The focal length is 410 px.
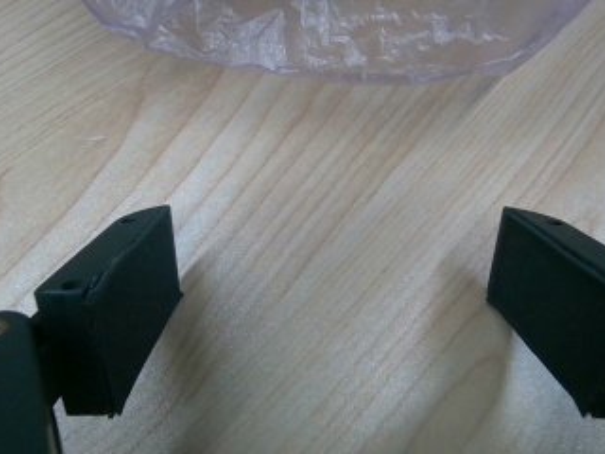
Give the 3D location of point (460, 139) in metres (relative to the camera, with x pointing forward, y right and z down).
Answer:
(0.127, 0.049, -0.027)

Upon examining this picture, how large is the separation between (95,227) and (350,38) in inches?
4.12

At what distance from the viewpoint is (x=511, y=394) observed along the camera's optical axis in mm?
95

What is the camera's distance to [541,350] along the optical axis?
77 millimetres

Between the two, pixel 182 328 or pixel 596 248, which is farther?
pixel 182 328

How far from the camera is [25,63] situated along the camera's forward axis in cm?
13.9

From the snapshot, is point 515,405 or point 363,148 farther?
point 363,148

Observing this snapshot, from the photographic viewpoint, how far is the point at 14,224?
113mm

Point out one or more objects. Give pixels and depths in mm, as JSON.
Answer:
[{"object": "bag", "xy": [335, 36], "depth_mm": 145}]

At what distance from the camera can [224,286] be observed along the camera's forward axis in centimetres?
10.6

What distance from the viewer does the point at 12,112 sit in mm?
130

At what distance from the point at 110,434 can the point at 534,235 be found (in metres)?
0.098

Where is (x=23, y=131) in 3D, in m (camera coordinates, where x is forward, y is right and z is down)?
(0.127, -0.087, -0.030)

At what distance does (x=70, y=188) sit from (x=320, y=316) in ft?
0.264

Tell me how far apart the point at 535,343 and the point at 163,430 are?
3.17 inches

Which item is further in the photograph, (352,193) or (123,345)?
(352,193)

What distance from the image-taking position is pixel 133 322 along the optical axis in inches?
2.89

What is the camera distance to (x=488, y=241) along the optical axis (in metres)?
0.112
